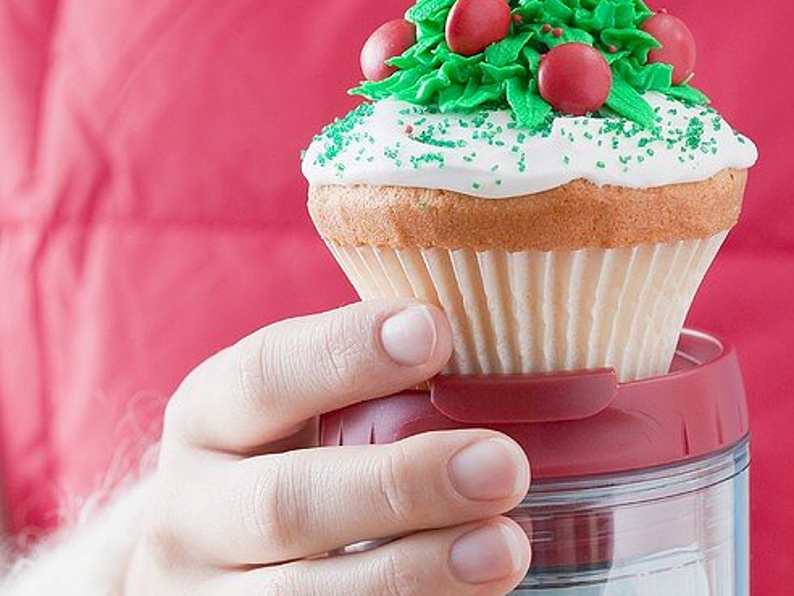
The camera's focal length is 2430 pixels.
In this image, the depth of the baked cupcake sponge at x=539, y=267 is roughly 18 in.
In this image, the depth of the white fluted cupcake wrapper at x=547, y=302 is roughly 18 in.
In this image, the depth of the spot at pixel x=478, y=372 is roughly 19 in.
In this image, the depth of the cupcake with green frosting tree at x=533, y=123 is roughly 18 in.
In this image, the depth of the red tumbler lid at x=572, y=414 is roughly 18 in.
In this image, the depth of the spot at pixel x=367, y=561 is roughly 19 in.
